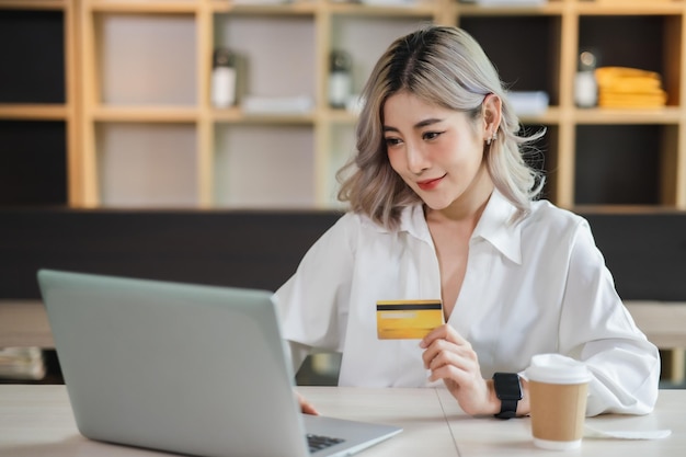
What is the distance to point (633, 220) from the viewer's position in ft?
10.7

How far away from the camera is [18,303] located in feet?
11.0

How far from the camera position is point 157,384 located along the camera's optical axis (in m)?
1.26

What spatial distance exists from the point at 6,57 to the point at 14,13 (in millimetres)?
183

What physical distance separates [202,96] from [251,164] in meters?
0.43

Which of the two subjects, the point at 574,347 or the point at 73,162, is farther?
the point at 73,162

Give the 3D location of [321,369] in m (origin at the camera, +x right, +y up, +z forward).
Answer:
(-0.09, -0.56, 3.79)

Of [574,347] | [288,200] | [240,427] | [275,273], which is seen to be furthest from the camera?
[288,200]

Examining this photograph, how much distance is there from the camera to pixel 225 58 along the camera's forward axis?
3.74 m

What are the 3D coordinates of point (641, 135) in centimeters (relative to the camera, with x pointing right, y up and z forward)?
(124, 39, 394)

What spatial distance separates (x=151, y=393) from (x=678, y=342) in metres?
1.92

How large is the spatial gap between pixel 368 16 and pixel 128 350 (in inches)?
114

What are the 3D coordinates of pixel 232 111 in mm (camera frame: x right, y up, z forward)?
(-433, 461, 3729)

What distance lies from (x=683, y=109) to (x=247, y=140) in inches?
68.8

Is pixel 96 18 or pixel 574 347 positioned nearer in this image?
pixel 574 347

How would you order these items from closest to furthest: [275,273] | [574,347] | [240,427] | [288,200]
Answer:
[240,427], [574,347], [275,273], [288,200]

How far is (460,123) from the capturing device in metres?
1.96

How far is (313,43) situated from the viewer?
13.0 ft

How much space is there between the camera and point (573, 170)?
3961mm

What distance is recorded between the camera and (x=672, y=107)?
367cm

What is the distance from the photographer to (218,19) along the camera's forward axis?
153 inches

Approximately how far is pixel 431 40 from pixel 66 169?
7.91ft

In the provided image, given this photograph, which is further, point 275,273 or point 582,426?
point 275,273
